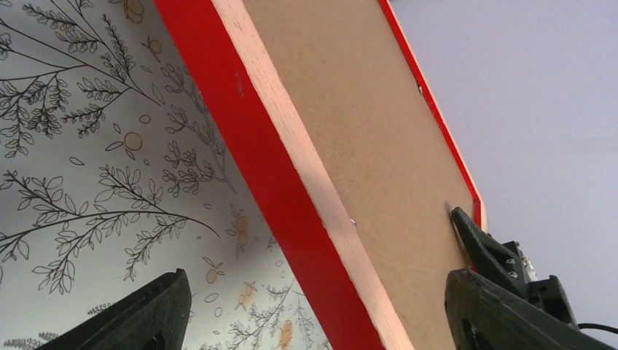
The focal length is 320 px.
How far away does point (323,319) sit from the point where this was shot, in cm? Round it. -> 11
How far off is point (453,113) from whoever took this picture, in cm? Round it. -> 68
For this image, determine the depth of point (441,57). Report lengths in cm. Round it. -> 70
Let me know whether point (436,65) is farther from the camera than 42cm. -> yes
